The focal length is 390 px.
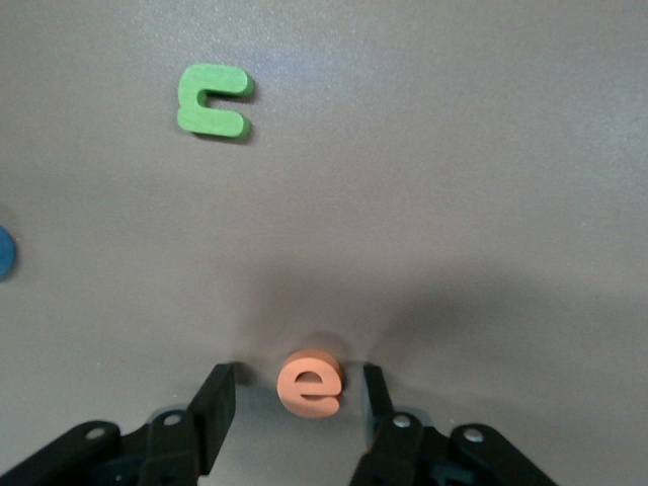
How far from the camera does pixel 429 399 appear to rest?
15.5 centimetres

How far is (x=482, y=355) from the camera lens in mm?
150

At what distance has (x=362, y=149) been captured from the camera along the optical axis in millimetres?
140

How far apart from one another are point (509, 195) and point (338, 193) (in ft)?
0.200

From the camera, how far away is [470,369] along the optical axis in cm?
15.1

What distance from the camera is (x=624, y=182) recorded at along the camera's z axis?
0.445ft

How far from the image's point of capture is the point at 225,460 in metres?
0.166

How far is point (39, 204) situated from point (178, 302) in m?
0.066

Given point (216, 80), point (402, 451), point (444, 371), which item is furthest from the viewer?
point (444, 371)

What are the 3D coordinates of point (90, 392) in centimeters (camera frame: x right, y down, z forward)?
(-10.0, 6.3, 16.5)

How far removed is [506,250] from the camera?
143 mm

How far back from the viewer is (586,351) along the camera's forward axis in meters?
0.147

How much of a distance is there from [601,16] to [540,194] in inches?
2.35

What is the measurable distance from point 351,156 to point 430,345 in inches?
3.07

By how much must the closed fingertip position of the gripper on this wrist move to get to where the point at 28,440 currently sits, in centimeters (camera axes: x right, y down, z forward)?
(-12.0, 2.7, 0.7)

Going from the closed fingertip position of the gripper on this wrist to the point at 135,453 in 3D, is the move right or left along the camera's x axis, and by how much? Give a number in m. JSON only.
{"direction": "left", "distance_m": 0.042}

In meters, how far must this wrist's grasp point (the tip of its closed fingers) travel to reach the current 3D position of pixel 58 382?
0.103

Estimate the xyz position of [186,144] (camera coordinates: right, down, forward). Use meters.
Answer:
(-0.052, -0.037, 0.144)

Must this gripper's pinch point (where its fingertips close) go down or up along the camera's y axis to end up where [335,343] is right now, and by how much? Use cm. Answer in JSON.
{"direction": "up", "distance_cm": 2.1}

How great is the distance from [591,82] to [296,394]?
153 millimetres

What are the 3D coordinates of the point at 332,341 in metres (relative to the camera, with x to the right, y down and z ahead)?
(0.002, 0.038, 0.153)

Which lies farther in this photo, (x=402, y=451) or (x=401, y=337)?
(x=401, y=337)

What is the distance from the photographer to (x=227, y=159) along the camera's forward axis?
14.4 cm

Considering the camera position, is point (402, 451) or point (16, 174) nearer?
point (402, 451)

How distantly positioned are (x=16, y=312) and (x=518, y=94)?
0.212 m

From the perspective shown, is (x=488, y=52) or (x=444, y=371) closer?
(x=488, y=52)

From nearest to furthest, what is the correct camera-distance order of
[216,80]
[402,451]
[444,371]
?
[402,451]
[216,80]
[444,371]
